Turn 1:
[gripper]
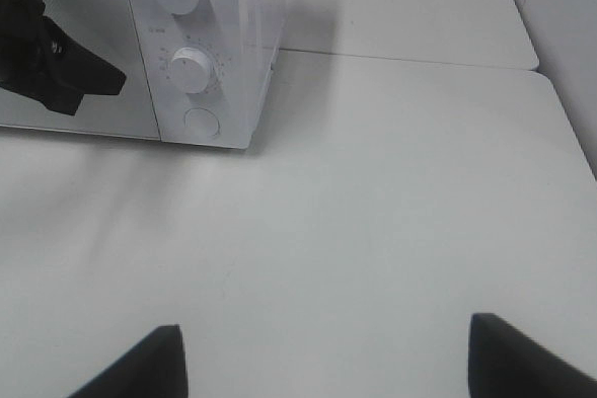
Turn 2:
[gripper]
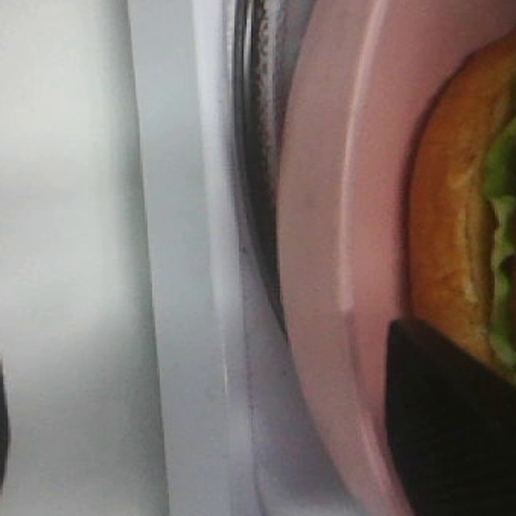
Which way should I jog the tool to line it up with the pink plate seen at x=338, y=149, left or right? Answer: Right!
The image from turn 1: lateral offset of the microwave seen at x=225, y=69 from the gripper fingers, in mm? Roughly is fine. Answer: 83 mm left or so.
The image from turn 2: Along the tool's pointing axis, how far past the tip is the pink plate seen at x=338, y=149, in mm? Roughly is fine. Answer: The pink plate seen at x=338, y=149 is 37 mm ahead.
